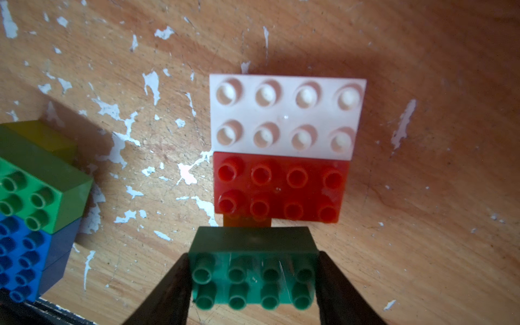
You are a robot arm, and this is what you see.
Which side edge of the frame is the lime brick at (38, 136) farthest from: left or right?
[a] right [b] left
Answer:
a
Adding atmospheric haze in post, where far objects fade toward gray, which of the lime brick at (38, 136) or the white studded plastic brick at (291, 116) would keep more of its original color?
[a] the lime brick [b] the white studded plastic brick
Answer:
b
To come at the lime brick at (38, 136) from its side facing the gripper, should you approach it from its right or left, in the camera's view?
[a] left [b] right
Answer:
b
